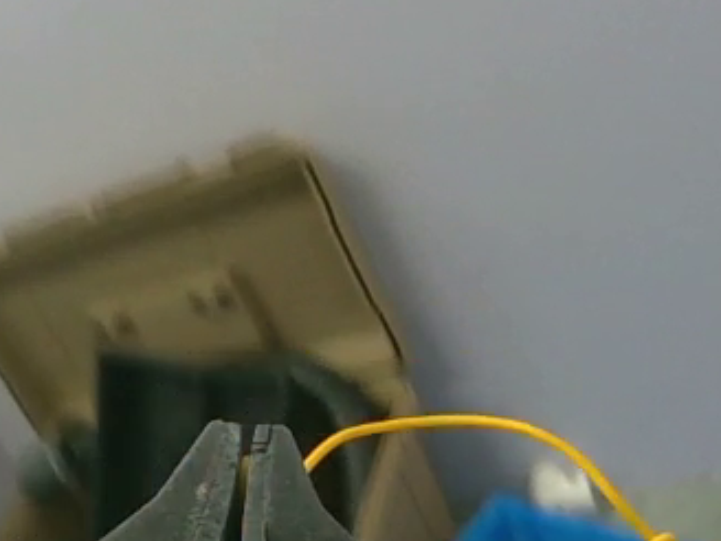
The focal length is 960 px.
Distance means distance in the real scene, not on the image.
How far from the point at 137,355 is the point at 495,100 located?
38.5 centimetres

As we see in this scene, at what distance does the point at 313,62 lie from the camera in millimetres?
746

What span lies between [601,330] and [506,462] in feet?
0.578

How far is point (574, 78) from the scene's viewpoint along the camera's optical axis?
0.702 m

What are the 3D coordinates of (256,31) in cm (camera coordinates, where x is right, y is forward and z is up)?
(-8.2, 74.3, 18.3)

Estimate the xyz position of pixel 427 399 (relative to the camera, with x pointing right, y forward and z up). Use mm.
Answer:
(61, 903, -122)

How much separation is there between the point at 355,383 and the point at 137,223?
0.241 metres

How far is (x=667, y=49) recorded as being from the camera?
0.674m

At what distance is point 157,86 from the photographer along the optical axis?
0.792 metres

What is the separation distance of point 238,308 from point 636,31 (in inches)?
16.13

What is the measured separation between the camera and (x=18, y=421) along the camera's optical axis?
1078mm

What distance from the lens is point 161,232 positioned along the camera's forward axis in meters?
0.863

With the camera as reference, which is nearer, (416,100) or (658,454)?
(416,100)

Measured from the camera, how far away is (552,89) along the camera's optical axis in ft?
2.330

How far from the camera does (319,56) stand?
741mm

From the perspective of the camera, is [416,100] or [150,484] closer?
[416,100]

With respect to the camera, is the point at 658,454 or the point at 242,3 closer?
the point at 242,3

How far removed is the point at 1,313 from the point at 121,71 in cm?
32.4

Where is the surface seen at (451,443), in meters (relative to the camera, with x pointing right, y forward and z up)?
(0.085, 0.917, -0.166)

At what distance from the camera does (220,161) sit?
79.1cm

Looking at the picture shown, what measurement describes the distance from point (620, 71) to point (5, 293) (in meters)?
0.626

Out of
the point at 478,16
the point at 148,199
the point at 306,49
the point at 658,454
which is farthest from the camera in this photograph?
the point at 658,454

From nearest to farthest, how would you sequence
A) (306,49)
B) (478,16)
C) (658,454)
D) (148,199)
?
(478,16) → (306,49) → (148,199) → (658,454)
